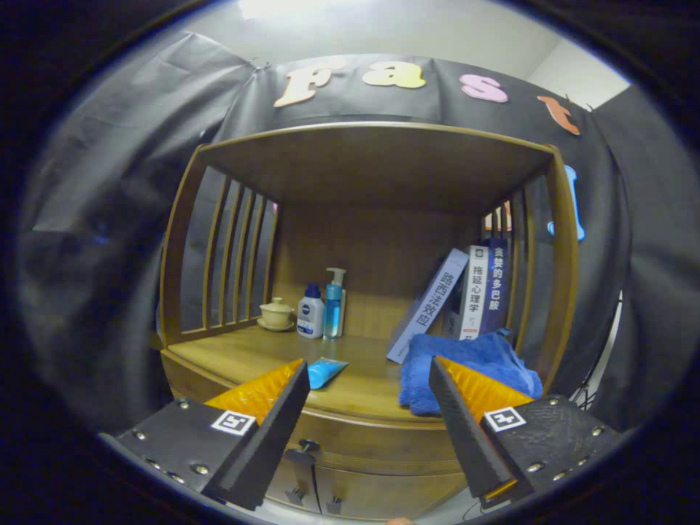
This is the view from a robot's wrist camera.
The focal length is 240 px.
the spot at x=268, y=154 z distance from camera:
35 centimetres
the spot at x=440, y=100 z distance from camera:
63 centimetres
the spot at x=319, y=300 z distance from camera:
52 centimetres
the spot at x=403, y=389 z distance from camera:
23 centimetres
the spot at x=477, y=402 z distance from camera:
8 centimetres
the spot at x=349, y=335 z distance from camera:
57 centimetres
